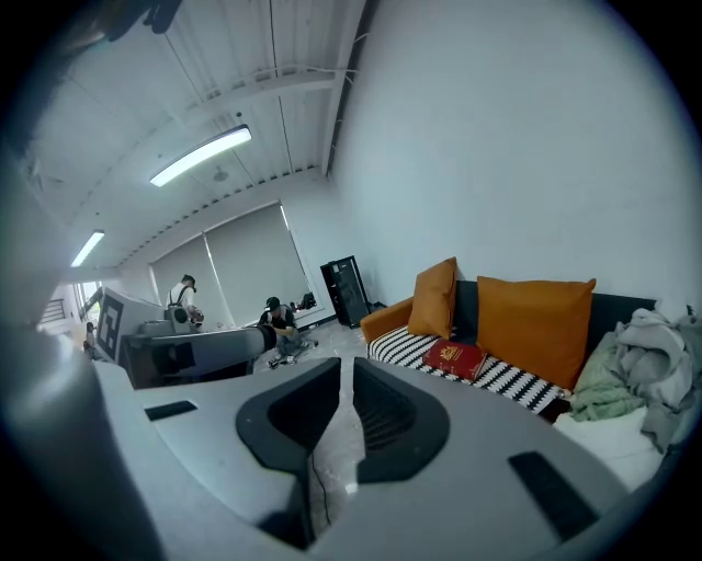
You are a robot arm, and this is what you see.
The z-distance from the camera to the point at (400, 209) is 1.37 m.
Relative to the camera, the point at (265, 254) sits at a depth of 2.83 m.
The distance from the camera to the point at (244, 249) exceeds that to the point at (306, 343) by 0.42 m.
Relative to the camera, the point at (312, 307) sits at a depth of 2.98 m.
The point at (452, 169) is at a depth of 0.75 m.
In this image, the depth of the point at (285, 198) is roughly 2.70 m.
